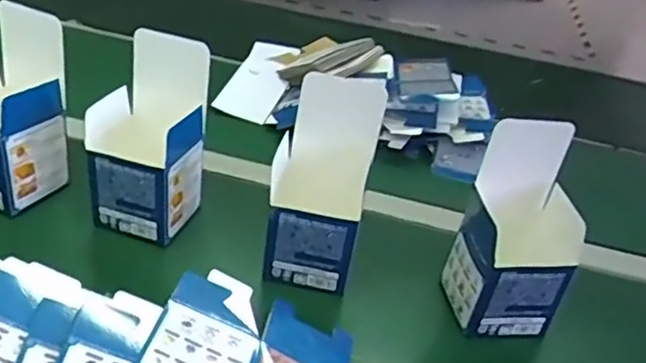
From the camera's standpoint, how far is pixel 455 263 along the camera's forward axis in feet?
1.940

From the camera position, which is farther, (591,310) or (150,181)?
(591,310)

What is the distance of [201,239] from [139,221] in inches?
3.21

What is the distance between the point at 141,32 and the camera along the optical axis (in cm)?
61.0

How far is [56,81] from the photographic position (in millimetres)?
621

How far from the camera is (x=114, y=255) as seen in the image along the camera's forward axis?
0.684 m

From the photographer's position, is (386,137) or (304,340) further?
(386,137)

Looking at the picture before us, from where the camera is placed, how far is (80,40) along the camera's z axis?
96.1cm

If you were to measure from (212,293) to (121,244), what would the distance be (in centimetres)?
22.1

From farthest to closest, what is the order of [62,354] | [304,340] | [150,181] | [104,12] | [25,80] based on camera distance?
[104,12]
[25,80]
[150,181]
[304,340]
[62,354]

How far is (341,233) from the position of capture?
1.826 ft

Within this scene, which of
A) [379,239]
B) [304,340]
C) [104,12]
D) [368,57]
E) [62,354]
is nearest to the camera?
[62,354]

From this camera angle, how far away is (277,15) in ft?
4.029

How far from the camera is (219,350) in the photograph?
1.542 feet

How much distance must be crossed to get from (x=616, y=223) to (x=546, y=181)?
56.1 cm

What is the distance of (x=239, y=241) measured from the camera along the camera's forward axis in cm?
66.1

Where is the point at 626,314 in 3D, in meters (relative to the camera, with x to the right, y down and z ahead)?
(0.337, 0.148, 0.696)

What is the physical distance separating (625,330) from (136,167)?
1.838ft

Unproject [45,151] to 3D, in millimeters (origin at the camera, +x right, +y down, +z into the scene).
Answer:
(-281, -30, 632)

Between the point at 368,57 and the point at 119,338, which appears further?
the point at 368,57

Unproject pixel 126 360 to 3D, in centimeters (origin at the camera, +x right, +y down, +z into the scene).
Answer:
(-13.6, 12.3, 43.1)

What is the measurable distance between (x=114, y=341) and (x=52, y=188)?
0.275 metres

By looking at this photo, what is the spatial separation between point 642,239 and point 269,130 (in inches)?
26.82
